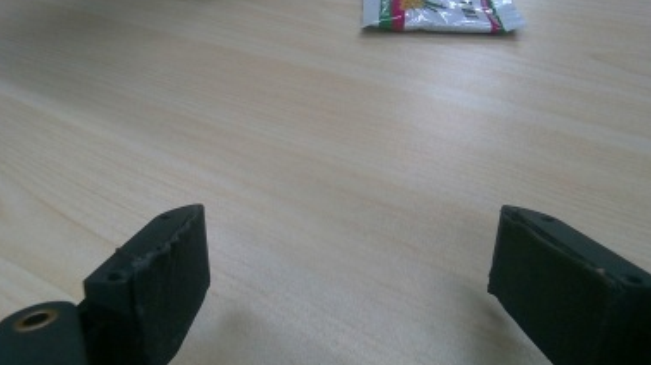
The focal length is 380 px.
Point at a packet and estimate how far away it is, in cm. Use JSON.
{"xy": [465, 12], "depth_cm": 19.8}
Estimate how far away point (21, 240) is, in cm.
12.9
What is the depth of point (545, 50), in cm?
18.3
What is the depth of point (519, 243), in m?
0.08
